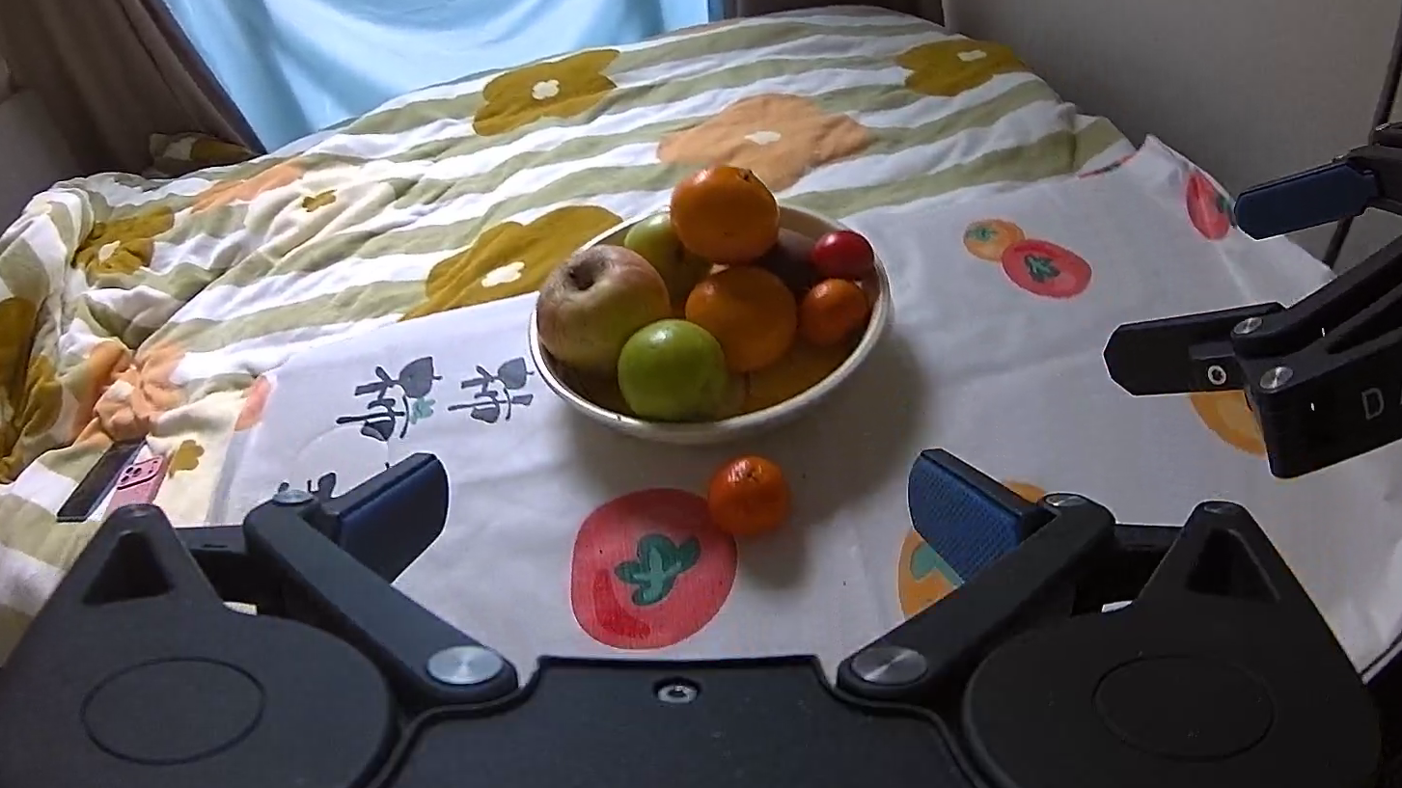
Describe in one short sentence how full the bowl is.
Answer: The bowl is full of fruit.
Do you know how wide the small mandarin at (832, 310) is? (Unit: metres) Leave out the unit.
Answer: 0.037
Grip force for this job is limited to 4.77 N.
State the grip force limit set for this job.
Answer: 4.77 N
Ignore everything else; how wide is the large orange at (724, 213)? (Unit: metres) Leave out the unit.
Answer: 0.060
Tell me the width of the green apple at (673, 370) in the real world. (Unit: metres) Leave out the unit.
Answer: 0.052
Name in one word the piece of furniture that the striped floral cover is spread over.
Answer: Bed
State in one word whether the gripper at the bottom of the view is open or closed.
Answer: Open
